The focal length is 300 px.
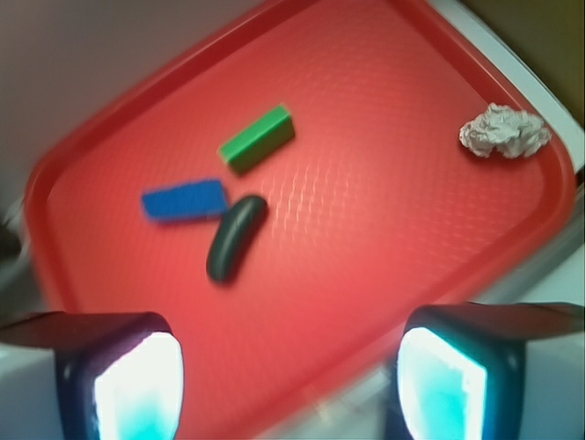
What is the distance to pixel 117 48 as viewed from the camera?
0.264 metres

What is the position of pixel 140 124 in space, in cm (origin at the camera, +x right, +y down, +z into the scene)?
(-12.7, -9.2, 27.3)

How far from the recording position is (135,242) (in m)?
0.252

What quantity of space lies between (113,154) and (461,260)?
0.303 m

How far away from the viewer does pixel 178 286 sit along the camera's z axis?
240 millimetres

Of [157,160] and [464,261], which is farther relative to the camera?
[157,160]

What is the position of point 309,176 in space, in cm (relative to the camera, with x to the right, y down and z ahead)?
(2.5, -3.8, 24.2)

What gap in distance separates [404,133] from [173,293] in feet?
0.736

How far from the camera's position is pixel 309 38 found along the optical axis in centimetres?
26.4

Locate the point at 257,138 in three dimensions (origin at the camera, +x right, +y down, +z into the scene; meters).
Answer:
(-0.016, -0.067, 0.236)

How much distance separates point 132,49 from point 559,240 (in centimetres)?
39.3

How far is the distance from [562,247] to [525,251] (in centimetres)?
3.8

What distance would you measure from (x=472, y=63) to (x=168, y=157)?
264mm

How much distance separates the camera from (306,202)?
9.39 inches

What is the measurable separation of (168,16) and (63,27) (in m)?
0.091

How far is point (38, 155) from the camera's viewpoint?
0.293m

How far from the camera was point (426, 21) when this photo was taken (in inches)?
9.65

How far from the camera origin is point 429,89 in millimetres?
241

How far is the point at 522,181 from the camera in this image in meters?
0.217
